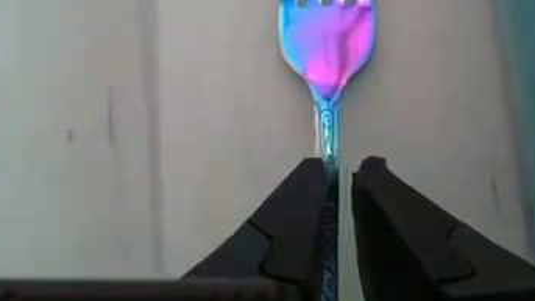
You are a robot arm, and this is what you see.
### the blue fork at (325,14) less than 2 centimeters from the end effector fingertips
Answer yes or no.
no

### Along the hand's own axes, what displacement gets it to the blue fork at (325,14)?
0.1 centimeters left / 3.0 centimeters up / 2.9 centimeters forward

